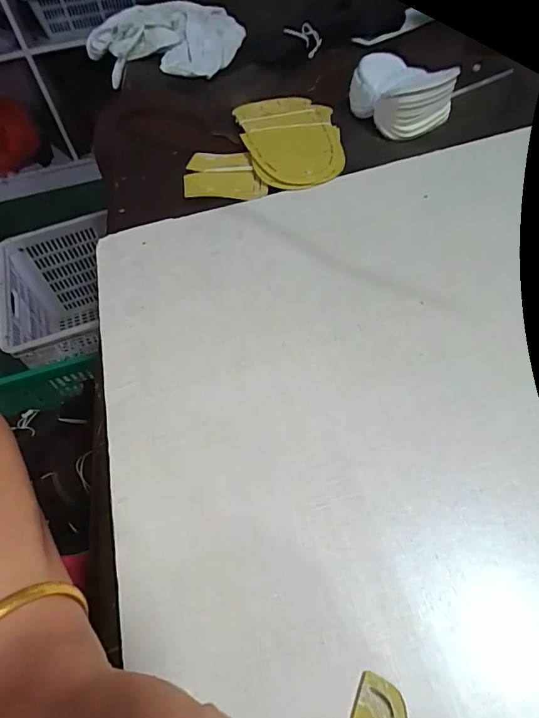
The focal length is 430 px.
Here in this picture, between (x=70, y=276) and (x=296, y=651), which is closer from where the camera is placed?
(x=296, y=651)

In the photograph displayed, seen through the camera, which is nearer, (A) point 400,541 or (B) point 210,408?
(A) point 400,541

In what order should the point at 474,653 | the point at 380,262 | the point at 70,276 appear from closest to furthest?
the point at 474,653 < the point at 380,262 < the point at 70,276

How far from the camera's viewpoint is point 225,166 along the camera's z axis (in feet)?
1.48

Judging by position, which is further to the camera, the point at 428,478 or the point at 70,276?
the point at 70,276

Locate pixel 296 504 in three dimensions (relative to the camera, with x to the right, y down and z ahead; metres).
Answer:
(0.015, 0.081, 0.238)

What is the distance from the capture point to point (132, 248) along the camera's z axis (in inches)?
15.22

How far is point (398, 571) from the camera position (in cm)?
21.6

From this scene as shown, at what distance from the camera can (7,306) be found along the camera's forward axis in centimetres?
109.3

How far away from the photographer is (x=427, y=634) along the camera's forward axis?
0.656 ft

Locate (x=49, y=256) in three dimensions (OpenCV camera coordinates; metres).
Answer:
(-0.648, -0.301, 1.263)

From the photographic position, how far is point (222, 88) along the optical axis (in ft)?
2.03

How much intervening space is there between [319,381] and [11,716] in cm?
21.4

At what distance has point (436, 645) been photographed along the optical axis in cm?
19.7

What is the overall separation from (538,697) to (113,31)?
0.99m

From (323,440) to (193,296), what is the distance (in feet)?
0.53

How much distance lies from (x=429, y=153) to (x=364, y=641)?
0.43 meters

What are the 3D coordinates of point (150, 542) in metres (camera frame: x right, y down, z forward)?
(-0.065, 0.099, 0.232)

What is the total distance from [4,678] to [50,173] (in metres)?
2.14

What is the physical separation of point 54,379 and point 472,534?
91.8cm

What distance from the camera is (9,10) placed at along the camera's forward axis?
146.3 centimetres

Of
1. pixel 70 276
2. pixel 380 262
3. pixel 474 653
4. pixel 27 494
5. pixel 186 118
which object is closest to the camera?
pixel 474 653

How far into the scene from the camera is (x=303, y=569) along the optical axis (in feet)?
0.72
